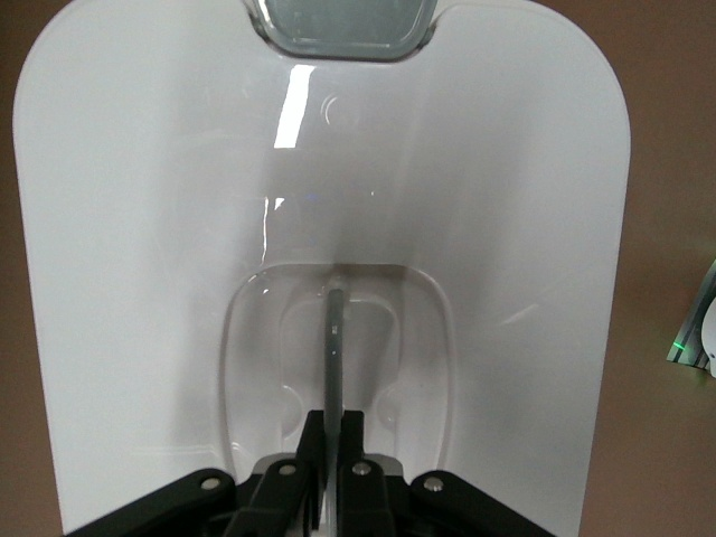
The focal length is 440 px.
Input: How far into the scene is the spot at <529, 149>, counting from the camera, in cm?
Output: Close to 17.5 cm.
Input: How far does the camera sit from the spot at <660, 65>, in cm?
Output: Roughly 47.0 cm.
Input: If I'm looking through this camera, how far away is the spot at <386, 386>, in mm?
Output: About 196 mm from the camera.
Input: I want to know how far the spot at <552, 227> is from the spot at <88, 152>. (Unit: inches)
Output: Roughly 7.3 in.
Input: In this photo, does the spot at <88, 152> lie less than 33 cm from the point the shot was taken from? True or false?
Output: true
